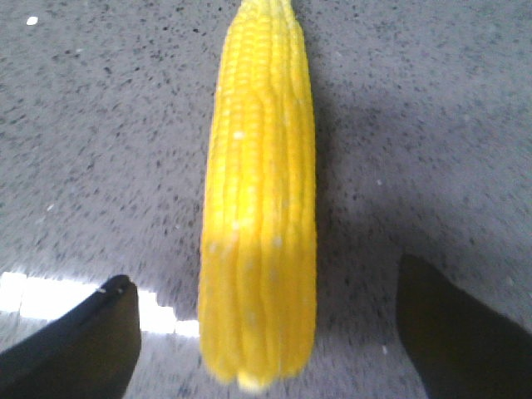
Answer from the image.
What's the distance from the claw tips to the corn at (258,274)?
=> 1.6 in
